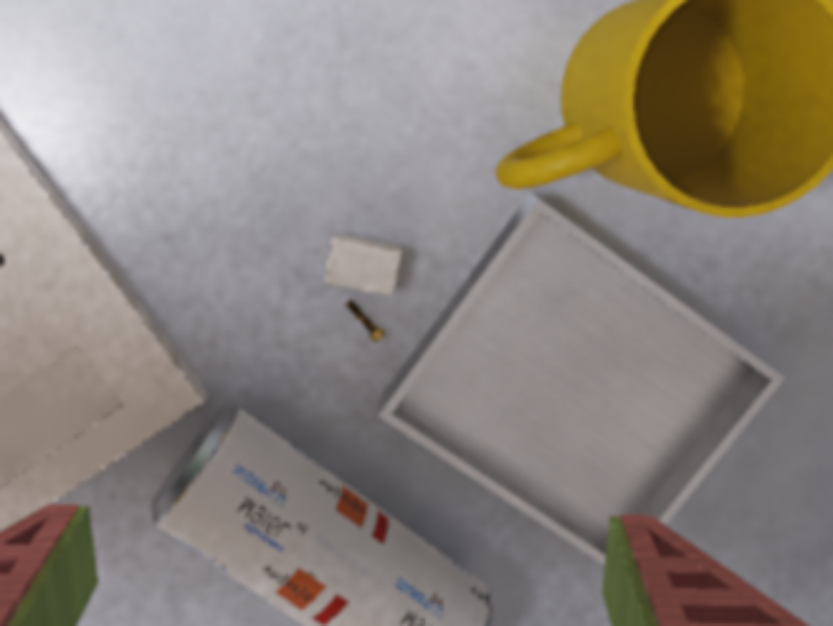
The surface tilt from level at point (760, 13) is 90 degrees.
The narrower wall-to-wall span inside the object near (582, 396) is 10 cm.
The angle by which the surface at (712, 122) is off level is 0 degrees.
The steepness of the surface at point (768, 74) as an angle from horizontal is 90 degrees.
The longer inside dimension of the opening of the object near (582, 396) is 12 cm.
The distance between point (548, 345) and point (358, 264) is 9 cm.
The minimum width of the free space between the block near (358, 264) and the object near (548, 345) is 2 cm.
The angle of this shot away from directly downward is 14 degrees.
